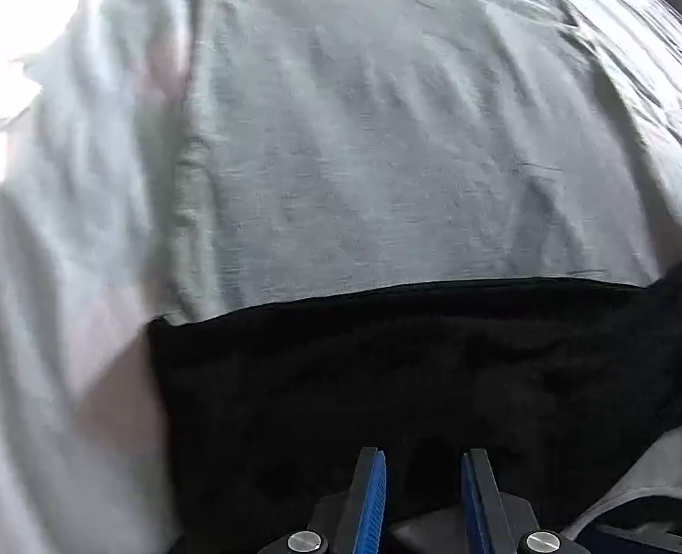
Question: Estimate the distance from the camera to point x=203, y=73. [millimeters] Reply in plain English.
Answer: Around 255 mm.

Question: From the camera, how far is point x=451, y=312? [millimeters] Reply in plain English.
Answer: It's about 208 mm away.

Question: i need the depth for point x=105, y=142
[millimeters] Reply in plain English.
Answer: Around 222 mm.

Question: Measure how far point x=451, y=312 and point x=105, y=142 are from each other. [millimeters] Reply in plain English.
Answer: Around 222 mm.

Question: Which object, point x=669, y=296 or point x=555, y=475, has more distance to the camera? Reply in plain English.
Answer: The farther one is point x=669, y=296.

Question: Report the depth value at point x=383, y=302. [millimeters] Reply in plain English.
Answer: 205 mm.

